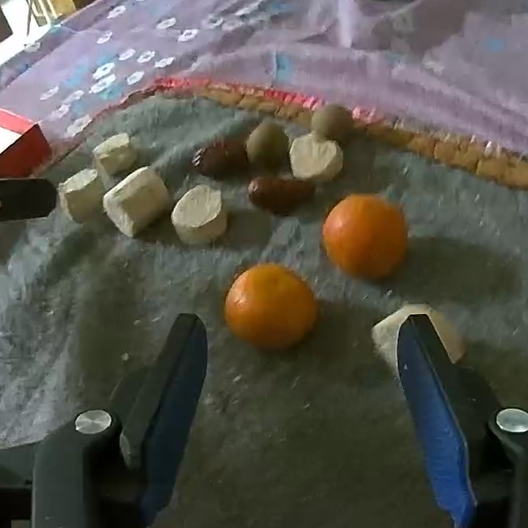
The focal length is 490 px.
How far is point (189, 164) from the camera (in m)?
0.273
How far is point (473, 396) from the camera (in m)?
0.082
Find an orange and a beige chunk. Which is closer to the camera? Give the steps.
Orange: at (270, 304), depth ~ 17.4 cm
Beige chunk: at (138, 201), depth ~ 23.6 cm
Compare the depths: 17.4 < 23.6
Closer: orange
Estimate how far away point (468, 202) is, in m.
0.216
